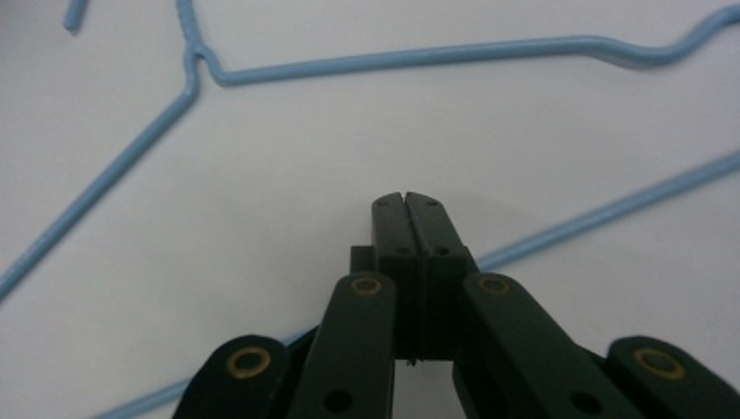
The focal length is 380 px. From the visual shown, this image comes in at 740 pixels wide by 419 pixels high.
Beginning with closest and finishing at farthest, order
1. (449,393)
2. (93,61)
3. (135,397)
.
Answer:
(449,393), (135,397), (93,61)

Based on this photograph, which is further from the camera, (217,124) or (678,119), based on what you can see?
(217,124)

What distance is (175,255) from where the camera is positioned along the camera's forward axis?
13.1 centimetres

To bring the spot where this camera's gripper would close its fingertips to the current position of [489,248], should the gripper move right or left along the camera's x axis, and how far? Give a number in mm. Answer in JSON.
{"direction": "right", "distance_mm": 26}

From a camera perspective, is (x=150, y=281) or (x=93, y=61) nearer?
(x=150, y=281)

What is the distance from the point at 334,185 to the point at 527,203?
0.060m

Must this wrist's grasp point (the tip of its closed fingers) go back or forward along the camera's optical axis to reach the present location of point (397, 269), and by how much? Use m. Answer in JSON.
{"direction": "back", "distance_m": 0.035}

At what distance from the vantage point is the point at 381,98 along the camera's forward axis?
0.419 ft

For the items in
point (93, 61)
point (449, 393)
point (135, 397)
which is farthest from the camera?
point (93, 61)

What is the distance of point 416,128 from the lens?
123 mm

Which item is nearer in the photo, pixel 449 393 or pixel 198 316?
pixel 449 393

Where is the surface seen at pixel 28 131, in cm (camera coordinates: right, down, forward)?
(-14.4, -3.3, 15.9)

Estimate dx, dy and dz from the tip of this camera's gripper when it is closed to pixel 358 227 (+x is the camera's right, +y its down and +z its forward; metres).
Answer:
(-0.012, -0.001, 0.007)

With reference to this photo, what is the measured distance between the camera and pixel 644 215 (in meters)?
0.103

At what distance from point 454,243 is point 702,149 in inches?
3.20

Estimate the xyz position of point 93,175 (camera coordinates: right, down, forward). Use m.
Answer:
(-0.108, -0.013, 0.147)

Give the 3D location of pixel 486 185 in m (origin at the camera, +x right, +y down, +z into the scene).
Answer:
(0.035, -0.007, 0.114)

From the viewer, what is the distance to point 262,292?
0.122m

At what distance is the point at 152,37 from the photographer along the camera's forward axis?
15.6 cm

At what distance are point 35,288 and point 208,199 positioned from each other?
0.250 ft

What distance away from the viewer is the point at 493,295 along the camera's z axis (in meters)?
0.071

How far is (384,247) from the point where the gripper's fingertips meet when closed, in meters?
0.033

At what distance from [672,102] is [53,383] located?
8.56 inches

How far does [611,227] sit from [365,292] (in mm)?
76

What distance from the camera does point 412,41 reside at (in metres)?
0.130

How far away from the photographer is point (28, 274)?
0.143 meters

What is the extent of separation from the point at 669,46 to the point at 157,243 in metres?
0.176
